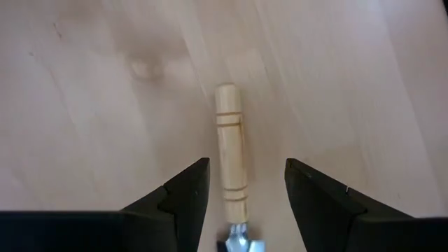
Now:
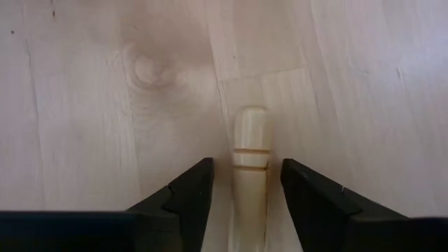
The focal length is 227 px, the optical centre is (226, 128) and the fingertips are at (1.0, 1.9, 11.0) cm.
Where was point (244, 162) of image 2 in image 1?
[224, 121]
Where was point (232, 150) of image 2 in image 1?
[214, 115]
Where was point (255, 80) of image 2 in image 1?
[221, 63]
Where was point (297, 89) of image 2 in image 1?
[252, 66]
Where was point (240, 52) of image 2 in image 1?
[206, 44]
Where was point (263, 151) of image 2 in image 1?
[236, 112]
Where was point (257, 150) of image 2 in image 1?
[232, 112]
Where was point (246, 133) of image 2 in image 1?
[223, 103]
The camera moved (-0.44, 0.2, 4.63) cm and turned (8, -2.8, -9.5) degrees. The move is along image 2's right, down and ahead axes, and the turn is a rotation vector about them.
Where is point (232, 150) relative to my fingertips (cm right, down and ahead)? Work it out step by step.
Match in image 1: (214, 115)
Lens distortion: small
Without the rotation = (214, 115) rotated by (-8, 2.8, 9.5) degrees = (225, 146)
Disparity in x = 225 - 232 = -7 px, too small to triangulate
Depth by eye ≈ 10.7 cm
Right of the camera = (x - centre x) · depth / focal length = (232 - 226) · 10.7 / 227 = 0.3 cm
Down from the camera = (y - centre y) · depth / focal length = (150 - 128) · 10.7 / 227 = 1.0 cm
Offset = (right, down, depth) - fingertips = (0.3, 1.0, 10.7) - (1.0, 1.9, 11.0) = (-0.7, -0.9, -0.3) cm
Between the fingers? yes
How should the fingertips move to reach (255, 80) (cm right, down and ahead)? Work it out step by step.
Match in image 1: (221, 63)
Lens distortion: small
Without the rotation = (221, 63) rotated by (-8, 2.8, 9.5) degrees = (240, 97)
Disparity in y = 97 - 80 = 17 px
Pixels from centre = 97 - 128 = -31 px
Depth = (focal length · move down - pixels from centre · move ahead) / disparity = (227 · 0.2 - (-31) · 4.63) / 17 = (45.4 - (-143.53)) / 17 = 188.93 / 17 = 11.1 cm
Right of the camera = (x - centre x) · depth / focal length = (255 - 226) · 11.1 / 227 = 1.4 cm
Down from the camera = (y - centre y) · depth / focal length = (80 - 128) · 11.1 / 227 = -2.3 cm
Offset = (right, down, depth) - fingertips = (1.4, -2.3, 11.1) - (1.0, 1.9, 11.0) = (0.4, -4.2, 0.1) cm
Between the fingers? no
